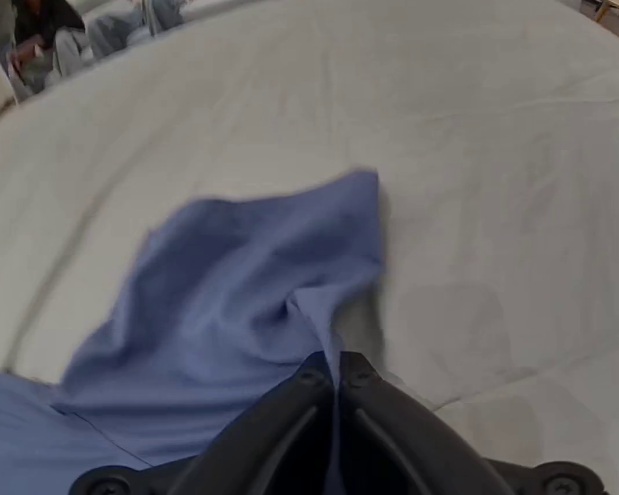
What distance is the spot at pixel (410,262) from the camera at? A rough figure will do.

7 in

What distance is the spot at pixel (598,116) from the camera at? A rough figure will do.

8 in

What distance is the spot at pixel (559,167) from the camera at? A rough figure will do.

7 in

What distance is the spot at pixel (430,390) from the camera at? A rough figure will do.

5 in

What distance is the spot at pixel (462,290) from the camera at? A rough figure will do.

6 in

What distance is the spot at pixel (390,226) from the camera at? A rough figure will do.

8 in

